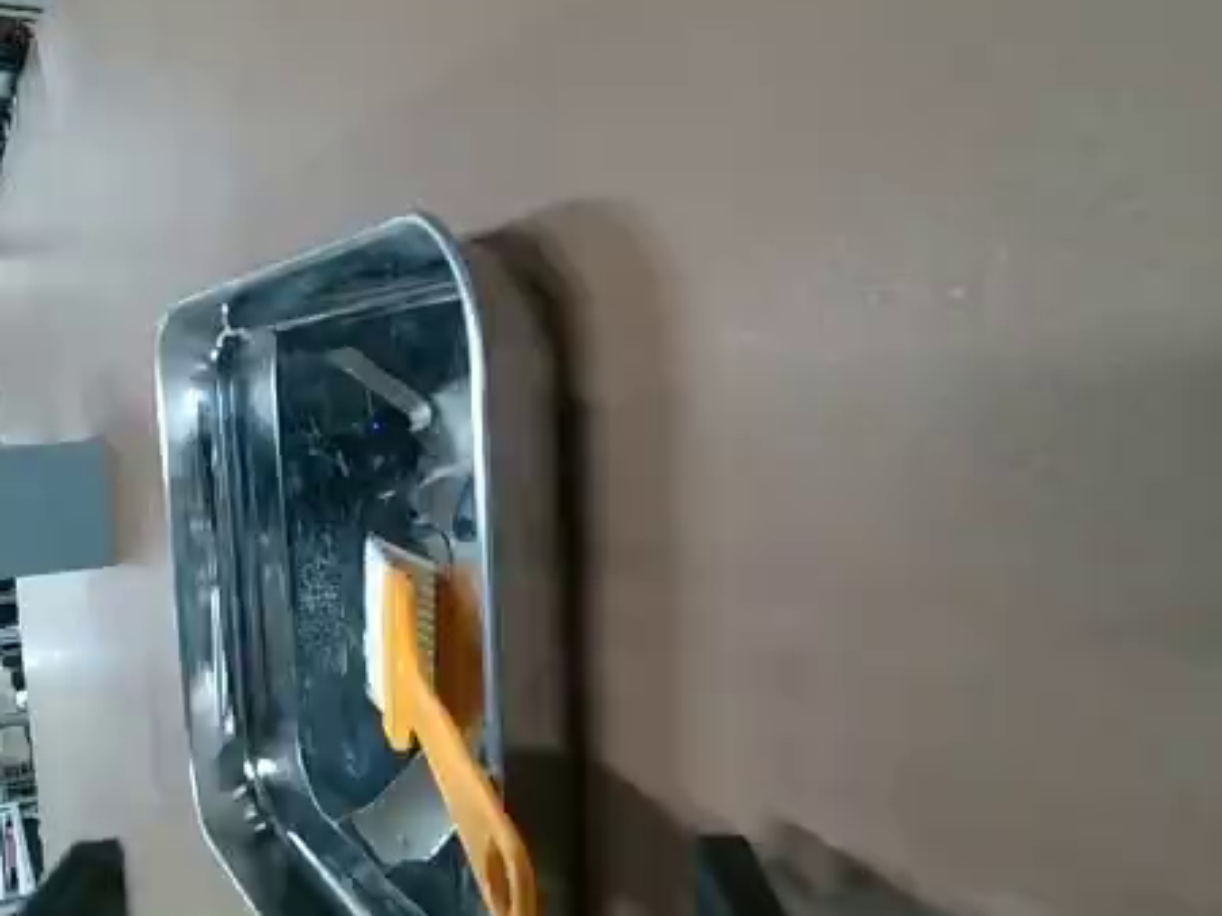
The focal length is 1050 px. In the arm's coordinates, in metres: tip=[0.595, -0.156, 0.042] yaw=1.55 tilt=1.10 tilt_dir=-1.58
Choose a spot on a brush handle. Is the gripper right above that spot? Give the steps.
Brush handle: pixel (464, 773)
Spot straight below the gripper: (664, 788)
Gap right in the picture ≈ -0.027 m
Gap up in the picture ≈ -0.004 m
Picture right, in the arm's axes = (cos(yaw), sin(yaw)) = (cos(1.55), sin(1.55)) = (0.021, 1.000)
Picture up, in the arm's axes = (-sin(yaw), cos(yaw)) = (-1.000, 0.021)
Move = gap right × picture right + gap up × picture up = -0.027 × (0.021, 1.000) + (-0.004) × (-1.000, 0.021) = (0.003, -0.027) m
Target = tip + move = (0.595, -0.156) + (0.003, -0.027) = (0.598, -0.183) m
Length of the move = √(0.003² + (-0.027)²) = 0.027 m
Lined up (within 0.02 m)? 0.027 ≥ 0.02, so no
